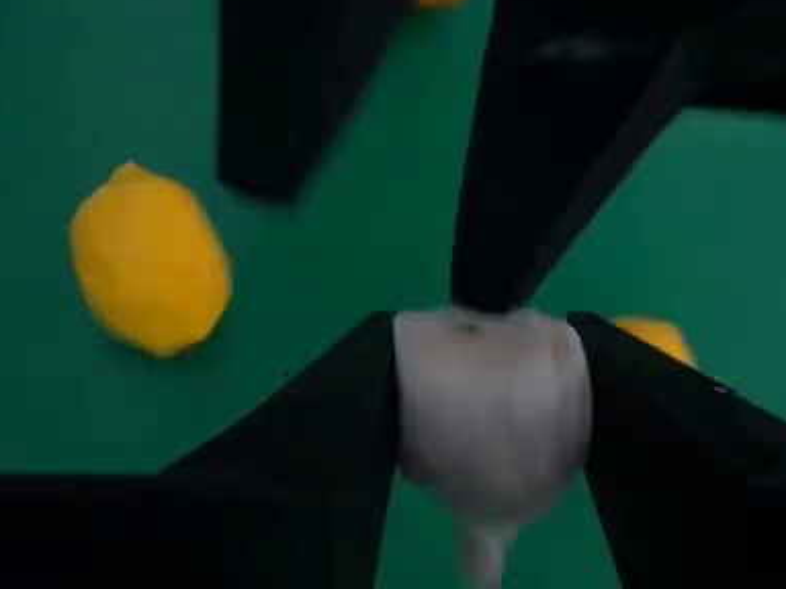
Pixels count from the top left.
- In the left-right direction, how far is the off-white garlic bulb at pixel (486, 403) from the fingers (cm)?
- The left/right gap between the gripper fingers and the off-white garlic bulb at pixel (486, 403) measures 0.2 cm to the left.
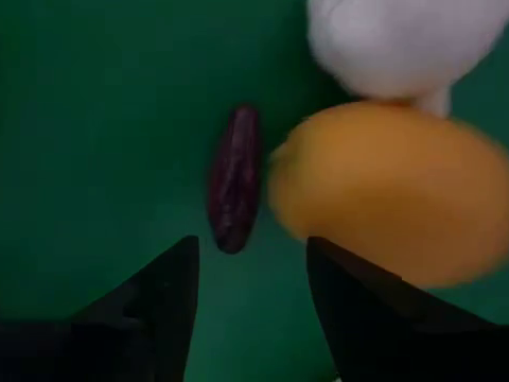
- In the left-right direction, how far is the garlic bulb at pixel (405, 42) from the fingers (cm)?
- The left/right gap between the gripper fingers and the garlic bulb at pixel (405, 42) measures 3.9 cm to the right.
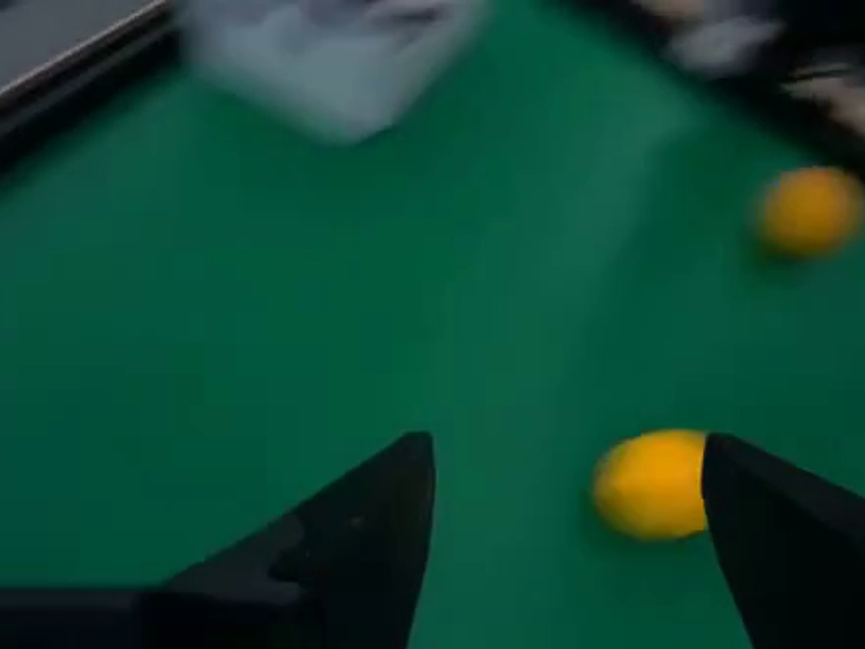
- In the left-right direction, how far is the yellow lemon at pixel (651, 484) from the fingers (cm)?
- The left/right gap between the gripper fingers and the yellow lemon at pixel (651, 484) measures 5.0 cm to the right.
